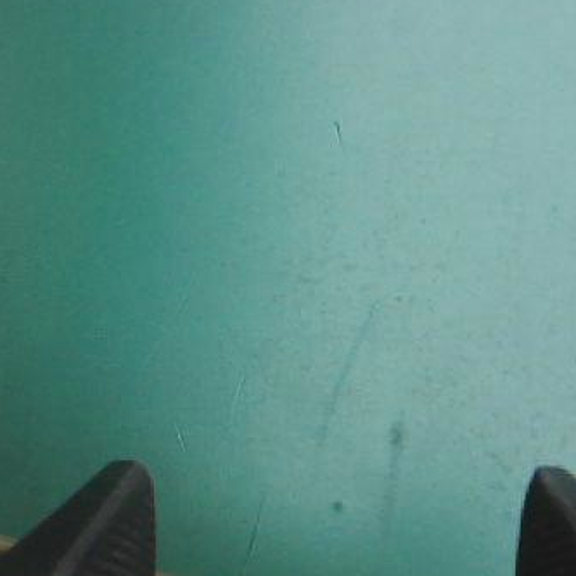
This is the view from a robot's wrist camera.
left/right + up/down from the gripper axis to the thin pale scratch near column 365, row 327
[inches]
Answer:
Right 0.6 in / down 2.8 in.
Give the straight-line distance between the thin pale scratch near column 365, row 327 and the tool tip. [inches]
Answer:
10.0 in.
